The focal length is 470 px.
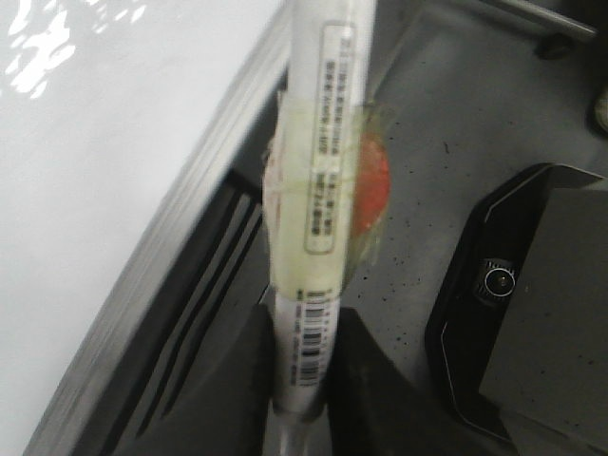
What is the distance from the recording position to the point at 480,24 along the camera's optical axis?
107.3cm

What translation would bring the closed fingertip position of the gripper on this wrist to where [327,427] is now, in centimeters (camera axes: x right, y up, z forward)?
(0.8, -4.3, 4.9)

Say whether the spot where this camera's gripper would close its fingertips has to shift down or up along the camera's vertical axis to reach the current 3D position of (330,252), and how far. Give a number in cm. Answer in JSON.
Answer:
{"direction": "up", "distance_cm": 2.4}

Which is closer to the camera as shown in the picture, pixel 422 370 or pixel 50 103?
pixel 50 103

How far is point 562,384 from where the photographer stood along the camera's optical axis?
1.916 ft

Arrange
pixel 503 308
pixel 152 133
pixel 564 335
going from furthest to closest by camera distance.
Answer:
pixel 503 308, pixel 564 335, pixel 152 133

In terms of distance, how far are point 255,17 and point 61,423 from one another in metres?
0.204

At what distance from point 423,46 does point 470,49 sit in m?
0.105

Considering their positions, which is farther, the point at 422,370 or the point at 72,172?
the point at 422,370

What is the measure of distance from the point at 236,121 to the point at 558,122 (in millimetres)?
985

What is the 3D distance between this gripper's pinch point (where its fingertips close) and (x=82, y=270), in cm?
13.1

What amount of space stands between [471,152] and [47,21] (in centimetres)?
96.9

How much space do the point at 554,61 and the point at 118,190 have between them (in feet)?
3.555

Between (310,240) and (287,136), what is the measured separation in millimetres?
21

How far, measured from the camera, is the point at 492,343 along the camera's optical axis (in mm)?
800

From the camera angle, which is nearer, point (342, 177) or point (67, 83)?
point (342, 177)

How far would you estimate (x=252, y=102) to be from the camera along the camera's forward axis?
22.5 centimetres

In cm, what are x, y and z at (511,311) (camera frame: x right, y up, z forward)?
(33.9, -16.7, 77.3)

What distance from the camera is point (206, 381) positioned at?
7.9 centimetres

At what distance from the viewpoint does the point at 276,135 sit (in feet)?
0.302

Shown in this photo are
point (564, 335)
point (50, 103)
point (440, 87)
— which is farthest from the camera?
point (440, 87)

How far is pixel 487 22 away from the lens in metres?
1.071

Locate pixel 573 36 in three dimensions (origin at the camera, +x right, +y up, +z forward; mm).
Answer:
(571, 367, 1005)

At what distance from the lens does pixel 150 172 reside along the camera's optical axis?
0.211 meters

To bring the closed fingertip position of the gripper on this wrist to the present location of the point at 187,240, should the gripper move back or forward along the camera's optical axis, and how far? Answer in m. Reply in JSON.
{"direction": "forward", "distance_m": 0.111}

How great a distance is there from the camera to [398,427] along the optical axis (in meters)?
0.068

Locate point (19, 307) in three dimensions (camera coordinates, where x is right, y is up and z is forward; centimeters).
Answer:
(-11.7, -4.0, 19.5)
